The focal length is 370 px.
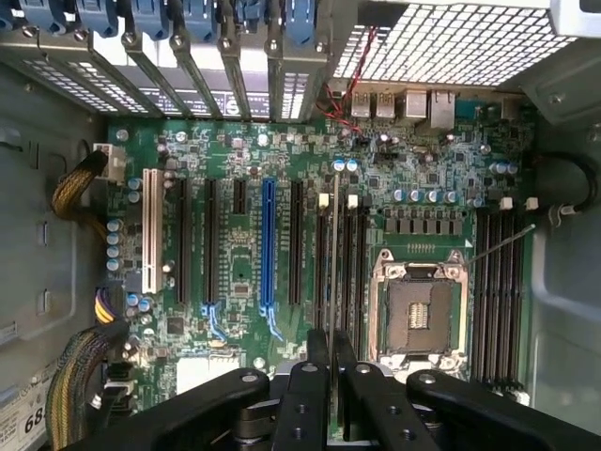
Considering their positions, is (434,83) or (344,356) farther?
(434,83)

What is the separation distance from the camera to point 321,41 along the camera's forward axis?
16.0 centimetres

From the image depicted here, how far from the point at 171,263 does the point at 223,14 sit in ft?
0.57

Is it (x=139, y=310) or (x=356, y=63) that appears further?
(x=139, y=310)

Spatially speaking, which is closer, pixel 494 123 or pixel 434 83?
pixel 434 83

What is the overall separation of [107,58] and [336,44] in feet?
0.35

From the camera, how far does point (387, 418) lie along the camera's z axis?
80 mm

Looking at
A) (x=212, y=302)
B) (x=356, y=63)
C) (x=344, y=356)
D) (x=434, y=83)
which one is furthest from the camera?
(x=212, y=302)

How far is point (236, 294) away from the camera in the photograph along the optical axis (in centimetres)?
27.3

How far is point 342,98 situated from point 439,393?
0.680 feet

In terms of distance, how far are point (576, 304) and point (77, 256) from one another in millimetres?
335

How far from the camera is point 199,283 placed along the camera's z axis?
10.65 inches

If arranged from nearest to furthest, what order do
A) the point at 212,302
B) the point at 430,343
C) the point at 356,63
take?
the point at 356,63
the point at 212,302
the point at 430,343

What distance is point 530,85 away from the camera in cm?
22.5

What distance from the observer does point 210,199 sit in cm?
25.9

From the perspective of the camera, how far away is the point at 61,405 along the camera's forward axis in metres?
0.18

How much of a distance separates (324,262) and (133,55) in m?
0.18

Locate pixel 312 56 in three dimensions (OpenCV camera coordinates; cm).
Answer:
(0.5, -7.6, 16.2)

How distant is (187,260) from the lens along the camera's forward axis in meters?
0.27

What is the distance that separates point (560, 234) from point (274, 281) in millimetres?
211

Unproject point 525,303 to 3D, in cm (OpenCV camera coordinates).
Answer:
(17.8, 5.8, 28.8)

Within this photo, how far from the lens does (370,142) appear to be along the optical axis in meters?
0.28

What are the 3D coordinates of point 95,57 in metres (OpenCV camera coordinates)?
(-0.092, -0.078, 0.165)
